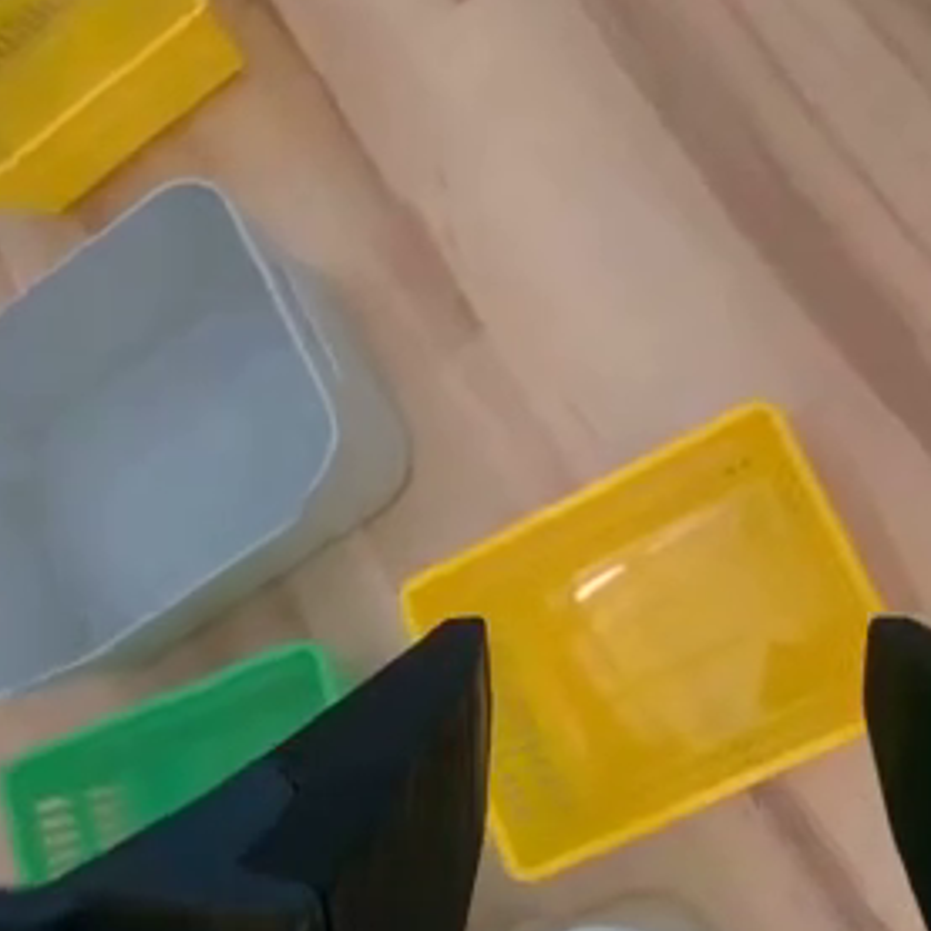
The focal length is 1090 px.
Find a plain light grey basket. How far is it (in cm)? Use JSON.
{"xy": [146, 441], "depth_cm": 50.2}
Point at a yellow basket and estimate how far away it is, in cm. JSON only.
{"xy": [48, 48], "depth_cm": 54.5}
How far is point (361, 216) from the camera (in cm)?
48.8
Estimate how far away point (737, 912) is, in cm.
40.5
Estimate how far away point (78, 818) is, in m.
0.450
